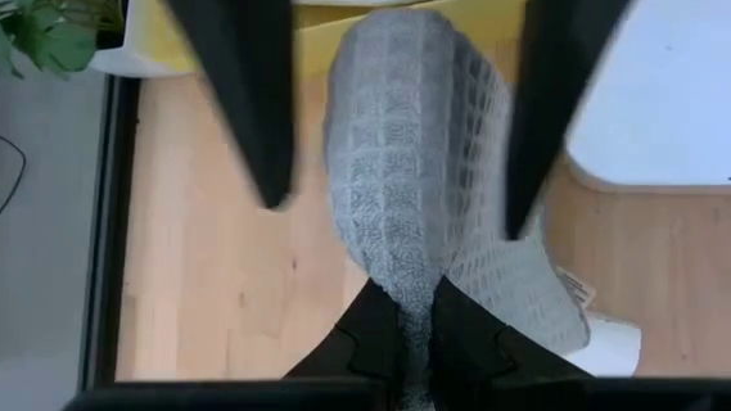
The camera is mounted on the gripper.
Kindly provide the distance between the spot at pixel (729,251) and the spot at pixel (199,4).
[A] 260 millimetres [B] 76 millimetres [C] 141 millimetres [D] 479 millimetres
A
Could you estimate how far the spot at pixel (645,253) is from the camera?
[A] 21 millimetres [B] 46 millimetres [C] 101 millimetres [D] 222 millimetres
D
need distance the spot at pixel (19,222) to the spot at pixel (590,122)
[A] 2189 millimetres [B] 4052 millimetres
A
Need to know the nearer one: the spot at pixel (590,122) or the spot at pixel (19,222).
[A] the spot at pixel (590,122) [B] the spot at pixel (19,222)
A
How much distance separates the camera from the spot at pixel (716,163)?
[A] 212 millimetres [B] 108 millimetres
A
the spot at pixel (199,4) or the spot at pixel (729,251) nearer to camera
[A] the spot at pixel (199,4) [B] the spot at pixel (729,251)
A
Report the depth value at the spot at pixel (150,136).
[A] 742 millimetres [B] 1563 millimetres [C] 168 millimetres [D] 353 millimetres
D
